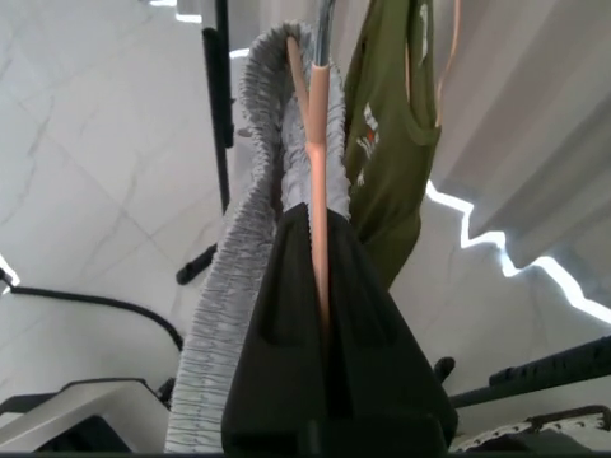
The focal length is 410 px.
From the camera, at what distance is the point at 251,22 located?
1.676 metres

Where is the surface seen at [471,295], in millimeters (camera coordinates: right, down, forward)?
(533, 216, 1363)

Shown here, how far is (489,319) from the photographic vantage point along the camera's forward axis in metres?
1.331

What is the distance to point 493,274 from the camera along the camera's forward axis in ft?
4.617

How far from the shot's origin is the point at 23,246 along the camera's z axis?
121.6 cm

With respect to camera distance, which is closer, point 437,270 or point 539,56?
point 539,56

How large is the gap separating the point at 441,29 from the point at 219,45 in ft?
2.351

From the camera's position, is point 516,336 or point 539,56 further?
point 516,336

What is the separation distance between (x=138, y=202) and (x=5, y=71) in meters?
0.875

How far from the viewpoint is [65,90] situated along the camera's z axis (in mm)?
1549

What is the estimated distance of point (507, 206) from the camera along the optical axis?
1300 millimetres

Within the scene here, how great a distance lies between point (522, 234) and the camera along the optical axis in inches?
53.15

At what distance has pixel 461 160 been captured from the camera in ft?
4.472

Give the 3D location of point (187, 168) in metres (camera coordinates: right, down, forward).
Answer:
(-0.427, -0.218, 1.453)

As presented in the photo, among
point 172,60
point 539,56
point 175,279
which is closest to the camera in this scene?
point 539,56

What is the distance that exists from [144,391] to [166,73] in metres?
1.303

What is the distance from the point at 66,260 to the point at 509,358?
1389mm

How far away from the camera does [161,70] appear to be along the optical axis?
1.662 metres

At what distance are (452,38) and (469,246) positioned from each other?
67.5 centimetres

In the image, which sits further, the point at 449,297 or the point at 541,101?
the point at 449,297

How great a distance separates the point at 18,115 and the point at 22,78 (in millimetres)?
204

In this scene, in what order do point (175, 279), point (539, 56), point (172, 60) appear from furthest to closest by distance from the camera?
point (172, 60) → point (175, 279) → point (539, 56)

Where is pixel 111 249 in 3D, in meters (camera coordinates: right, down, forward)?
(-0.618, 0.066, 1.257)
